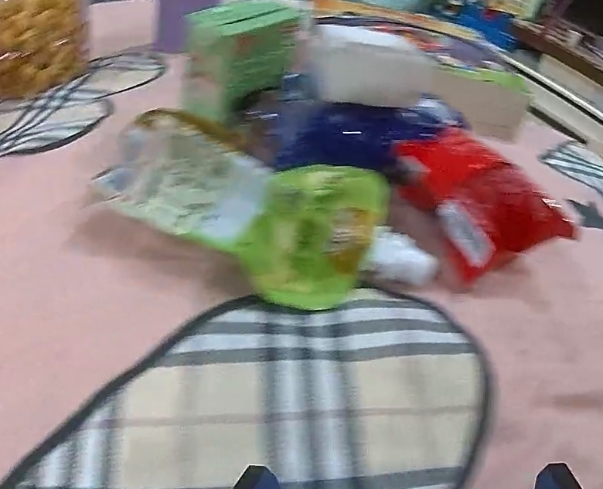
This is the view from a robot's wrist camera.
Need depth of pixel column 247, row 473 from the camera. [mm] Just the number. 103
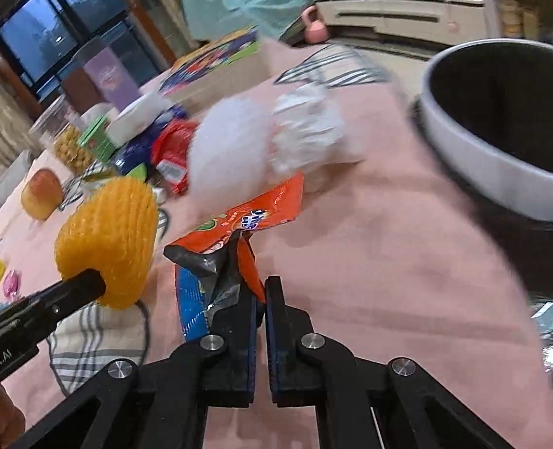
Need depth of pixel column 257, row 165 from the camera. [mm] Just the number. 186
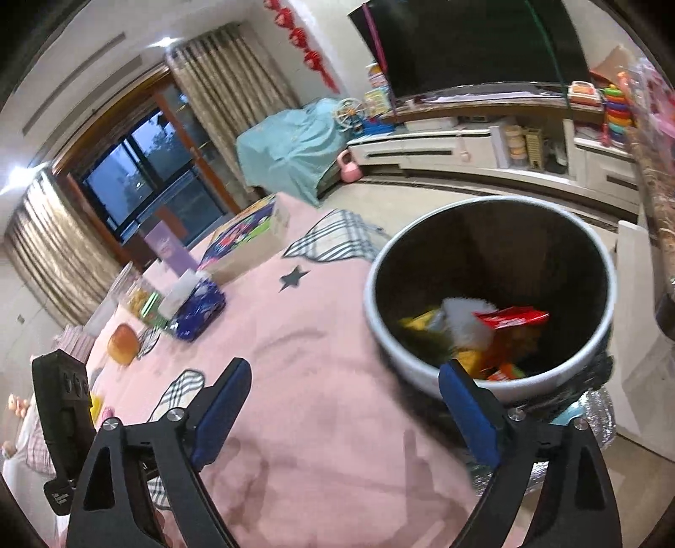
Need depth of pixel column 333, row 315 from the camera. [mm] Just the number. 251
